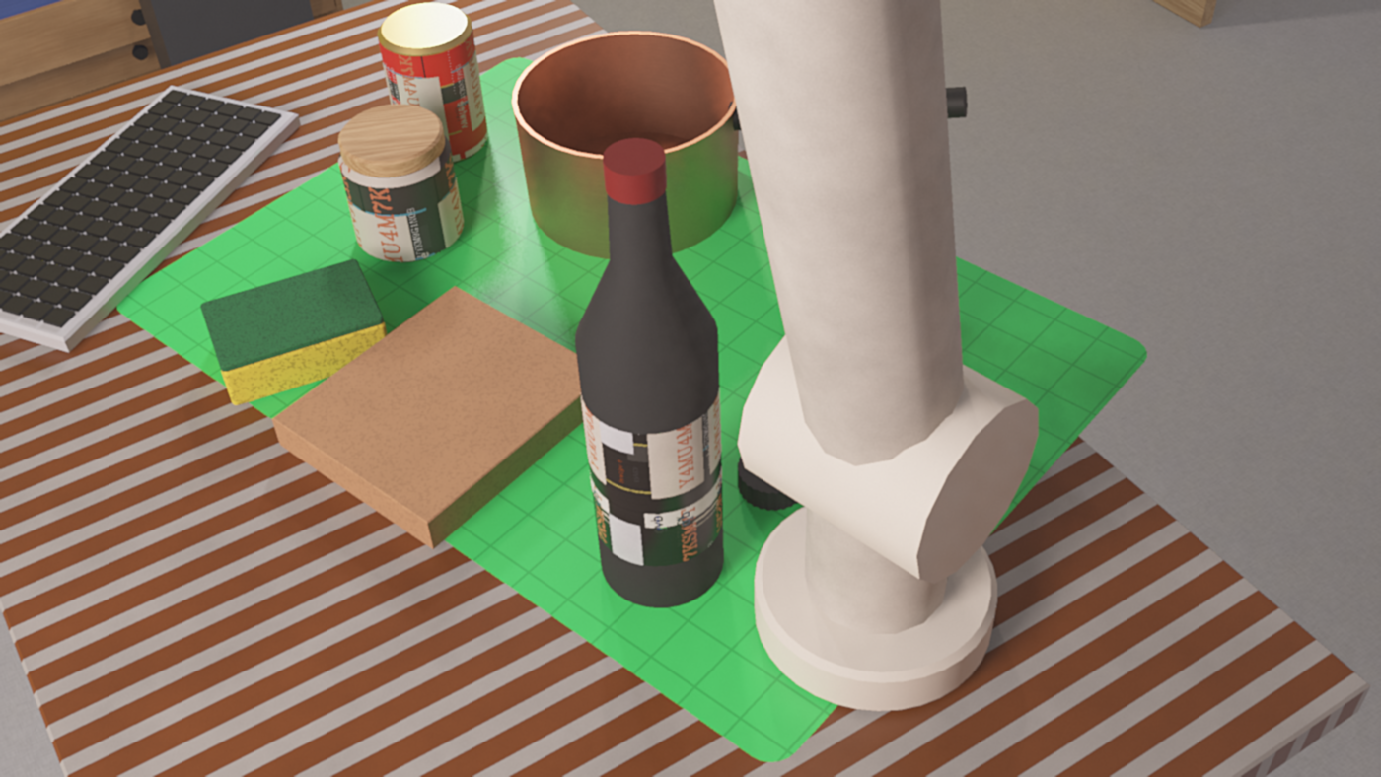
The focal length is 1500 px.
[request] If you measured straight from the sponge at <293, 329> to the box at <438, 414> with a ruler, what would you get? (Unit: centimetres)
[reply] about 13.0 cm
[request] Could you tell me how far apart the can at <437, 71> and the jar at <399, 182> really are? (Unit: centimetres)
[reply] about 12.6 cm
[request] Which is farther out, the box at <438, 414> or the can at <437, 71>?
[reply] the can
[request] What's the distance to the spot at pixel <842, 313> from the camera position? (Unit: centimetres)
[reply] about 63.5 cm
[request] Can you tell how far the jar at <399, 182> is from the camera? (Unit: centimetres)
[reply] about 107.9 cm
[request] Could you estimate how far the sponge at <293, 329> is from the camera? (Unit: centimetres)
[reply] about 102.6 cm
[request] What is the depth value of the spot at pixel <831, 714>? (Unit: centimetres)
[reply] about 83.8 cm
